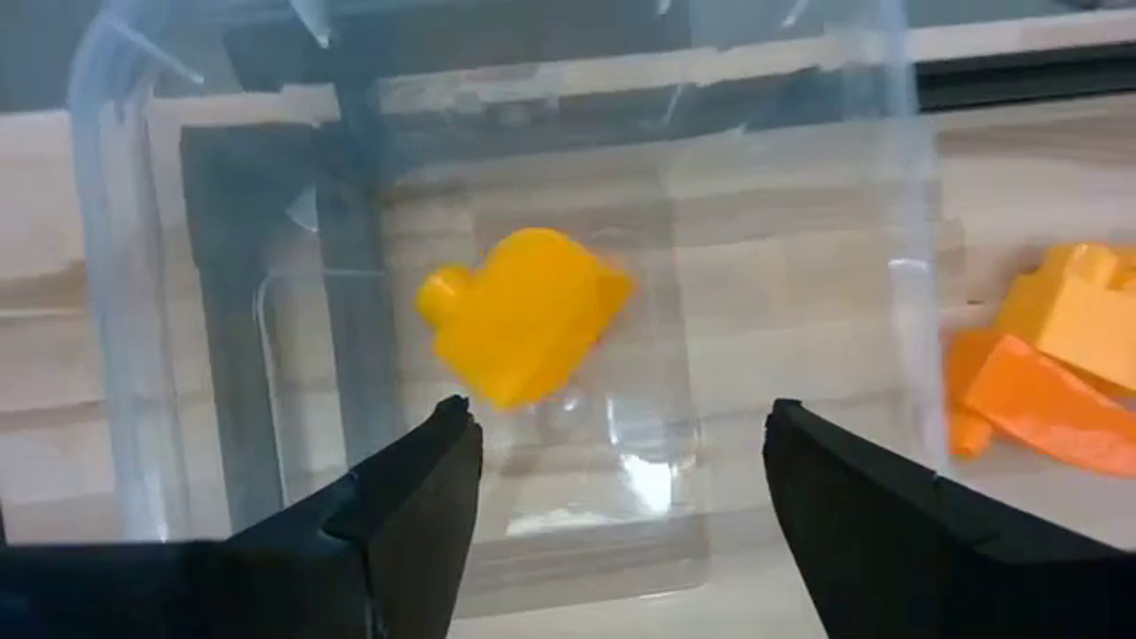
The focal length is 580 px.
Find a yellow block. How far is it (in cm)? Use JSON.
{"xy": [524, 318], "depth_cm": 22.5}
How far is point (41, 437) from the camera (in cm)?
27.2
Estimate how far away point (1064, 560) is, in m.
0.048
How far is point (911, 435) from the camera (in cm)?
28.6
